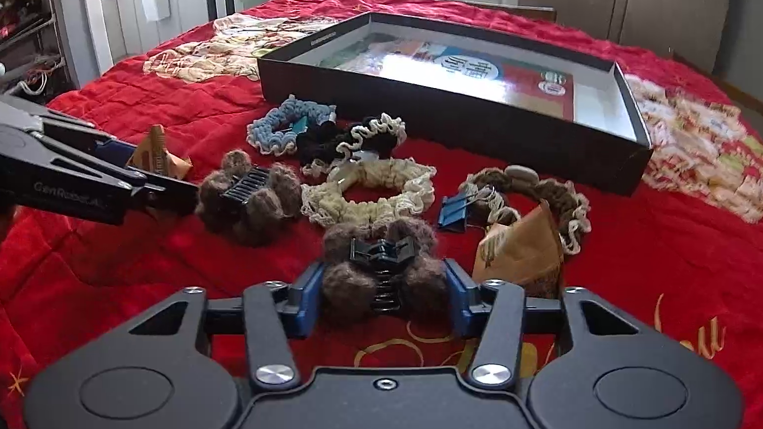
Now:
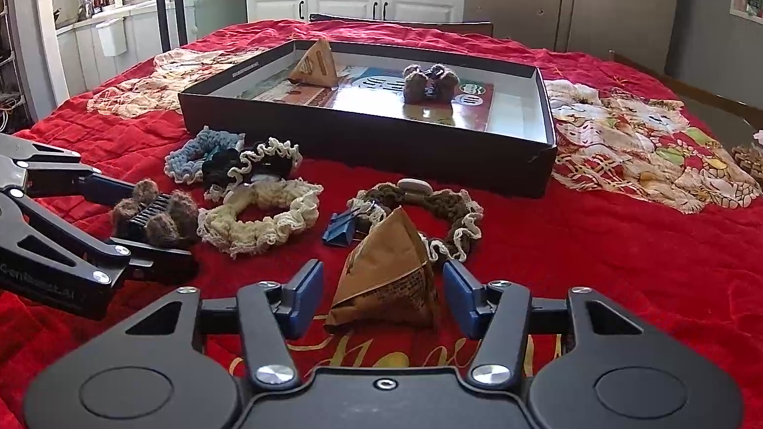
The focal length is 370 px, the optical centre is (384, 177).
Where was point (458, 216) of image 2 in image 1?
[567, 208]
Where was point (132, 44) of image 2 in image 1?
[176, 10]
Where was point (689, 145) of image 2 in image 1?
[747, 154]
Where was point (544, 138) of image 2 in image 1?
[633, 136]
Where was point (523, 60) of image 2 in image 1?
[590, 51]
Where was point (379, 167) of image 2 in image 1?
[474, 150]
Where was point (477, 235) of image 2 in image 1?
[588, 228]
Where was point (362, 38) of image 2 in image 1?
[432, 15]
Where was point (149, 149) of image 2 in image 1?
[223, 115]
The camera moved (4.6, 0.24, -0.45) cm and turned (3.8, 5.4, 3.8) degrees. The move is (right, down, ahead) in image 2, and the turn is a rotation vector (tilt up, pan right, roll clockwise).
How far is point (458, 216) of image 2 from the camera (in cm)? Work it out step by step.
Same point in image 1: (567, 208)
Lens distortion: too large to triangulate
Estimated depth ≈ 20.9 cm
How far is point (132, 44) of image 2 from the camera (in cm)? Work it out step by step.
Same point in image 1: (176, 10)
Lens distortion: too large to triangulate
Estimated depth ≈ 225.6 cm
